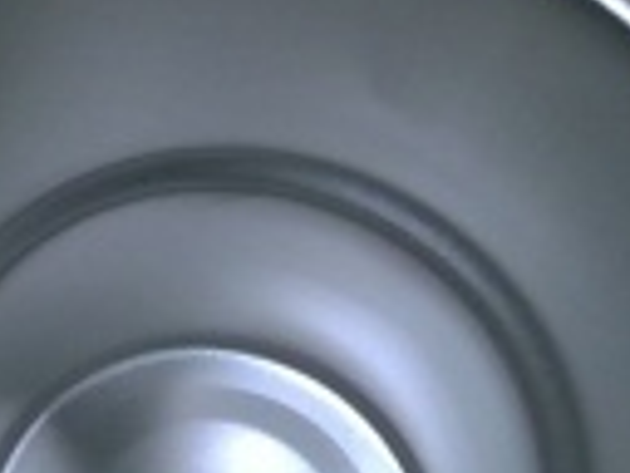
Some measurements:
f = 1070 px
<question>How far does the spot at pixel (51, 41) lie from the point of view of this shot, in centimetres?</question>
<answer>8.6</answer>
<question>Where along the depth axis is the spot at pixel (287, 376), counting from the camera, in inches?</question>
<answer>4.8</answer>
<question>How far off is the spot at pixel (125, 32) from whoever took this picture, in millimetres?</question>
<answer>90</answer>
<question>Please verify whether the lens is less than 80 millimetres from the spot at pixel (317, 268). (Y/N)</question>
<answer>N</answer>
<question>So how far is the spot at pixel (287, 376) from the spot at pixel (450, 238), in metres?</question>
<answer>0.029</answer>
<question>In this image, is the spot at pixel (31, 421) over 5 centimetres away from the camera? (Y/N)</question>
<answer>Y</answer>
